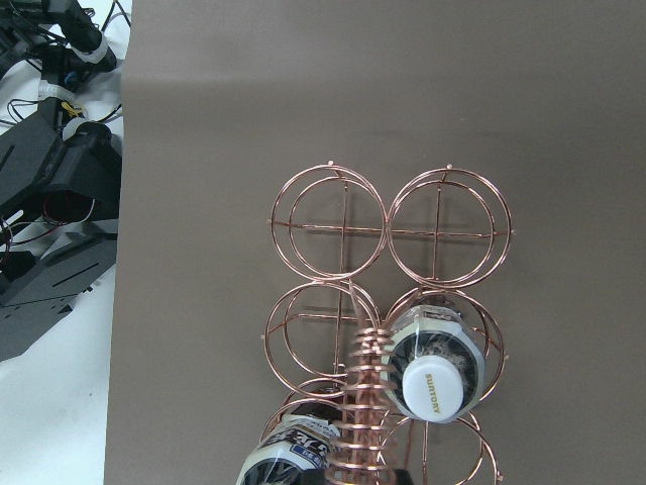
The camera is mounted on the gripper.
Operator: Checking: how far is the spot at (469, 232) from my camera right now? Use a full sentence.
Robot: From the lens, the spot at (469, 232) is about 0.450 m away.
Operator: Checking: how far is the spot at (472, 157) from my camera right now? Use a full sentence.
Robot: From the lens, the spot at (472, 157) is about 0.449 m away.
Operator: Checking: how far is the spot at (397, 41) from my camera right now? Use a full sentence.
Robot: From the lens, the spot at (397, 41) is about 0.458 m away.
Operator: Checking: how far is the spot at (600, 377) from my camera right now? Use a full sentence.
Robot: From the lens, the spot at (600, 377) is about 0.433 m away.
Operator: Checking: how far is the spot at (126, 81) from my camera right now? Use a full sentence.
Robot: From the lens, the spot at (126, 81) is about 0.494 m away.
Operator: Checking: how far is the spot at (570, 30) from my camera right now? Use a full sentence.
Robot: From the lens, the spot at (570, 30) is about 0.436 m away.
